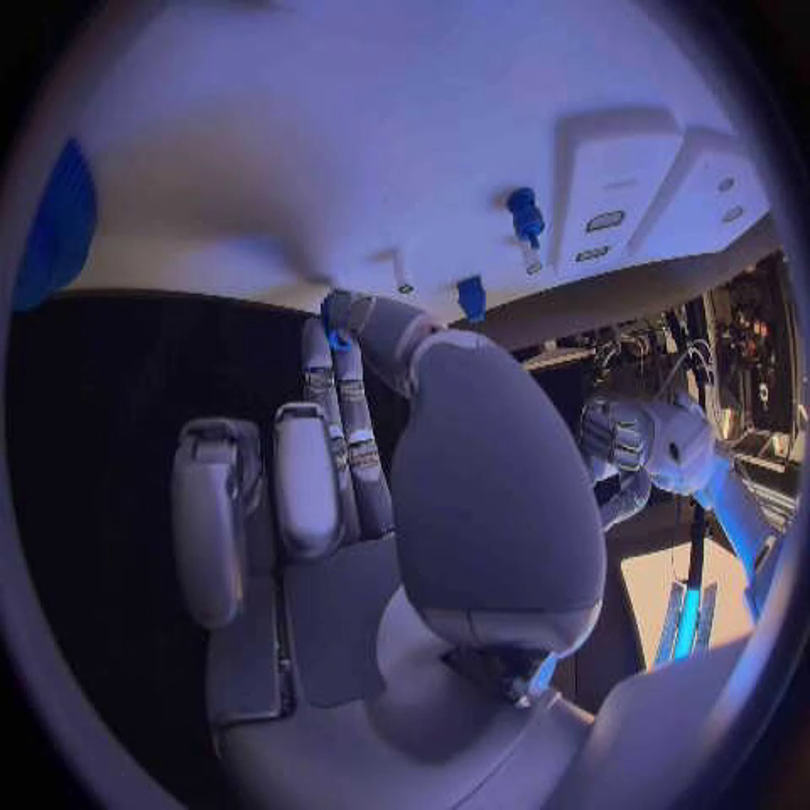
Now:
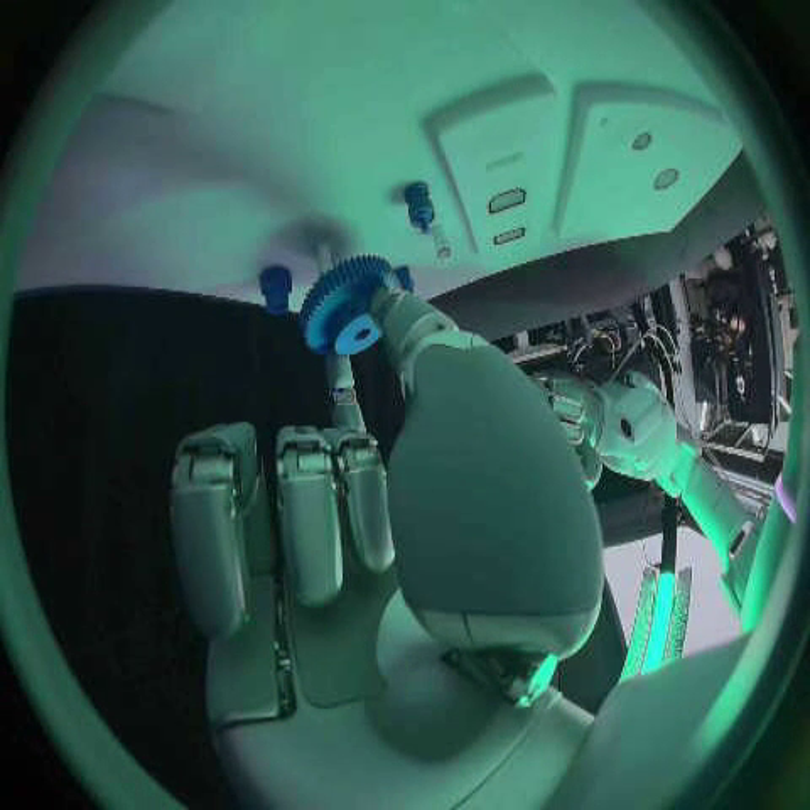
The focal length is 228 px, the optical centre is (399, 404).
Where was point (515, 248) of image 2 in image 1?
[591, 265]
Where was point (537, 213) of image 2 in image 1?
[623, 234]
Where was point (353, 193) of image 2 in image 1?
[459, 190]
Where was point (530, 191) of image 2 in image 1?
[628, 214]
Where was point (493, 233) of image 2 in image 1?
[579, 250]
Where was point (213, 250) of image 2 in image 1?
[267, 246]
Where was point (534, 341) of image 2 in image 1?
[564, 346]
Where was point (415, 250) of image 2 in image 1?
[496, 261]
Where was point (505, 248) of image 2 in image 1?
[583, 265]
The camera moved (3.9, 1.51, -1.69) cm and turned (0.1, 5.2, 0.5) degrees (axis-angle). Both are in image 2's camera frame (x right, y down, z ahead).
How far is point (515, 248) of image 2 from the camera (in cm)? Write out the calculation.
Match in image 1: (591, 265)
Lens distortion: too large to triangulate
Depth by eye ≈ 15.4 cm
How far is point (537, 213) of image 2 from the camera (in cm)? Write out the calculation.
Match in image 1: (623, 234)
Lens distortion: too large to triangulate
Depth by eye ≈ 11.3 cm
